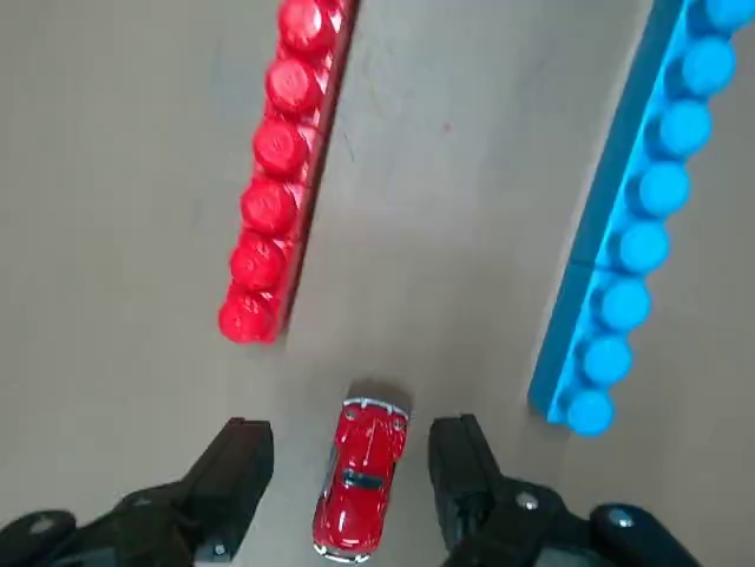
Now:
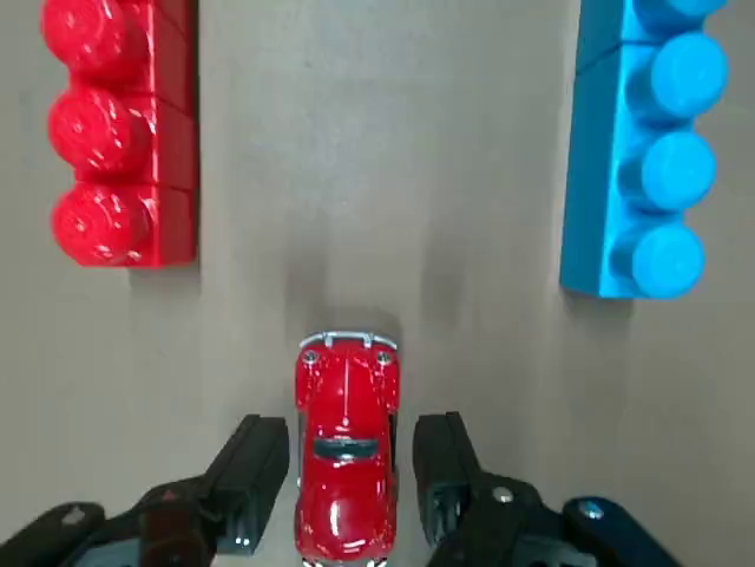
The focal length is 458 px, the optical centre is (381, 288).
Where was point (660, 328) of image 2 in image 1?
[590, 442]
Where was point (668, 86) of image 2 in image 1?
[611, 309]
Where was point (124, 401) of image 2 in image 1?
[215, 413]
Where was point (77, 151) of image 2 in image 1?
[244, 278]
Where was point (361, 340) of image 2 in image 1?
[385, 409]
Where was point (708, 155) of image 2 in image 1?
[627, 356]
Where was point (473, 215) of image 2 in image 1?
[478, 340]
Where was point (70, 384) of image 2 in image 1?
[182, 394]
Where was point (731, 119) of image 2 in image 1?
[669, 312]
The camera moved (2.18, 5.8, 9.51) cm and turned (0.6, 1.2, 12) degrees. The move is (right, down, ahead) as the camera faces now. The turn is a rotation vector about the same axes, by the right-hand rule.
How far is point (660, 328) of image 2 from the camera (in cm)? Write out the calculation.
In image 1: (590, 442)
Lens distortion: small
Corrected for the turn = (590, 442) rotated by (-0.6, -1.2, -12) degrees = (607, 400)
Parallax in y = 400 − 328 = 72 px
Pixels from centre = 400 − 288 = 112 px
Depth = (focal length × move down − pixels from centre × move ahead) / parallax = (458 × 5.8 − 112 × 9.51) / 72 = (2656.4 − 1065.12) / 72 = 1591.28 / 72 = 22.1 cm
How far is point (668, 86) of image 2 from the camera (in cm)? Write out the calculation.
In image 1: (611, 309)
Lens distortion: small
Corrected for the turn = (611, 309) rotated by (-0.6, -1.2, -12) degrees = (599, 267)
Parallax in y = 267 − 86 = 181 px
Pixels from centre = 267 − 288 = -21 px
Depth = (focal length × move down − pixels from centre × move ahead) / parallax = (458 × 5.8 − (-21) × 9.51) / 181 = (2656.4 − (-199.71)) / 181 = 2856.11 / 181 = 15.8 cm
